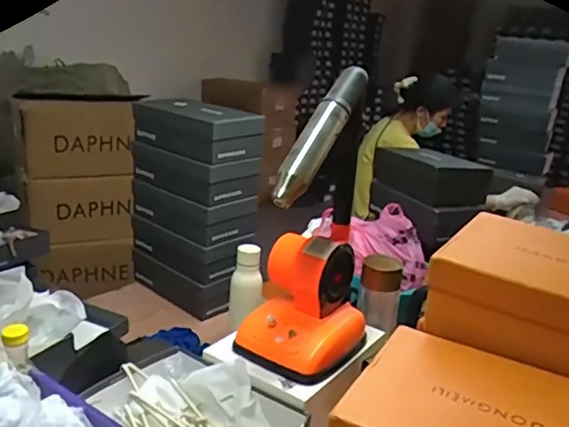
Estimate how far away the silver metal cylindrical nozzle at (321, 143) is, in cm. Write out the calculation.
Edge pixels: (361, 66), (276, 206)
True size ~ 26.0 cm
Size in the image = sqrt((361 - 276)**2 + (206 - 66)**2) = 164 px
Focal length ~ 560 px
Distance from the camera = focal length * true size / size in the image = 560 * 26.0 / 164 = 88.8 cm
